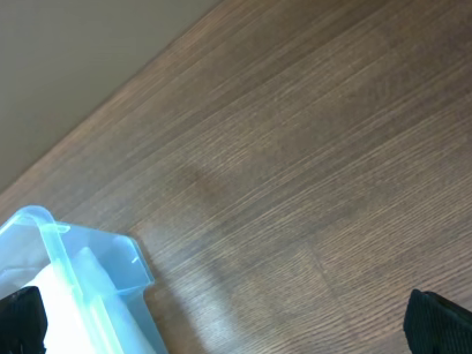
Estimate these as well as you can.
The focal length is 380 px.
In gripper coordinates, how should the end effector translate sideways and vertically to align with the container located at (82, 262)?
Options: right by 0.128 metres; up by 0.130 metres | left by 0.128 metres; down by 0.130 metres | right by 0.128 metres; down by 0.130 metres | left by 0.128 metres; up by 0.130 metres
left by 0.128 metres; down by 0.130 metres
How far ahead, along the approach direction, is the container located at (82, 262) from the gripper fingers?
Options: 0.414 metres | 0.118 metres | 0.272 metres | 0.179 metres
0.179 metres
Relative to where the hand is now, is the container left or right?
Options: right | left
left
